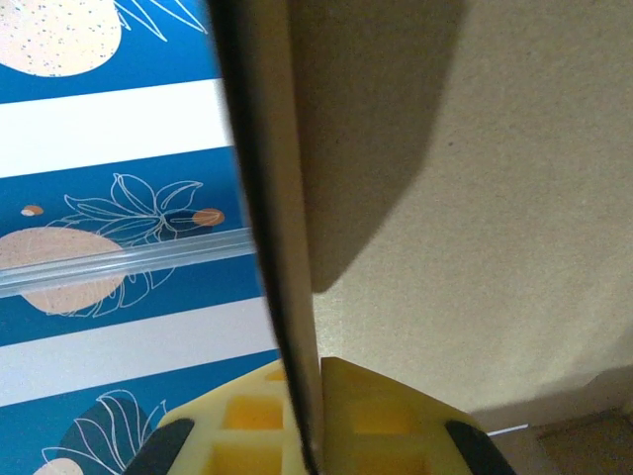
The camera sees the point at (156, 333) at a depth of 0.735 m.
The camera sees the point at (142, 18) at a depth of 0.402 m.
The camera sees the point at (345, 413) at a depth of 0.067 m.
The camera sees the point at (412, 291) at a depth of 0.110 m.
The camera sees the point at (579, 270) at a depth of 0.119 m.
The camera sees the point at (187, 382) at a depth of 0.695 m.
